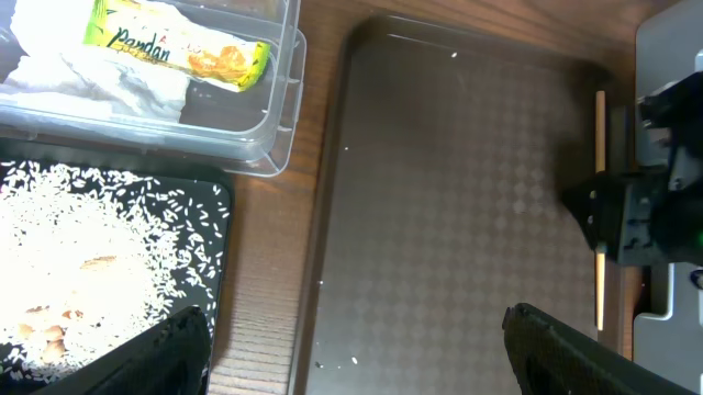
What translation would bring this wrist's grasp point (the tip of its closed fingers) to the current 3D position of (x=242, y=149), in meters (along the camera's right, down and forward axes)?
(-0.087, -0.072, 0.186)

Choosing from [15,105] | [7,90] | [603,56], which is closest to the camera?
[15,105]

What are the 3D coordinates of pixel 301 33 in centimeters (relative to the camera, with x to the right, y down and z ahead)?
(-4.9, -15.2, 32.8)

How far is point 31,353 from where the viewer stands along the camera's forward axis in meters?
0.265

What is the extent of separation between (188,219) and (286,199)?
0.269ft

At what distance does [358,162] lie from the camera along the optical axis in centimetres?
32.4

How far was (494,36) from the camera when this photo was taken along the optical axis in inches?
13.80

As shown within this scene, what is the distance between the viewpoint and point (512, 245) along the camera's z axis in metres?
0.339

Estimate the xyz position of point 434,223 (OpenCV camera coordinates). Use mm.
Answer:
(74, 23, 329)

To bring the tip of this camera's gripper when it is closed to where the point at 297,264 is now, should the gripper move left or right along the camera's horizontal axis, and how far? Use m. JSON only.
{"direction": "left", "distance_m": 0.048}

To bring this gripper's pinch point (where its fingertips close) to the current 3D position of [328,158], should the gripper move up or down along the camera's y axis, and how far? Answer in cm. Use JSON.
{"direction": "up", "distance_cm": 6.9}

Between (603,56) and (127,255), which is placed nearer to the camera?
(127,255)

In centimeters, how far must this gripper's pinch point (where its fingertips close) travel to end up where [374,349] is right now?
23.4

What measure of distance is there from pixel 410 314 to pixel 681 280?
0.242 meters

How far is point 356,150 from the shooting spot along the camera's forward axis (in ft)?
1.068

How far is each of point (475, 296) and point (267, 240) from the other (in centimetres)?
19.4

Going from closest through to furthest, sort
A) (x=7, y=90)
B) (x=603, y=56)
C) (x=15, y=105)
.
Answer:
1. (x=15, y=105)
2. (x=7, y=90)
3. (x=603, y=56)

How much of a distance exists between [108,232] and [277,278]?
0.459ft

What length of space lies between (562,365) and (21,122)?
366 millimetres

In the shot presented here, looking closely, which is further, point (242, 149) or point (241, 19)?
point (241, 19)

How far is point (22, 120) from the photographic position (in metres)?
0.263

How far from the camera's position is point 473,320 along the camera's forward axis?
324 millimetres

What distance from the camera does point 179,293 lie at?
28.8 cm

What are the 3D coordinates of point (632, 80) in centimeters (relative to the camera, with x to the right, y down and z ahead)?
(30.3, -12.9, 38.5)

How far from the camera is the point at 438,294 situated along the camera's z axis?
32.2cm

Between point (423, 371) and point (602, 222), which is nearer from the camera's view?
point (602, 222)

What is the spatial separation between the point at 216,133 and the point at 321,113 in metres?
0.106
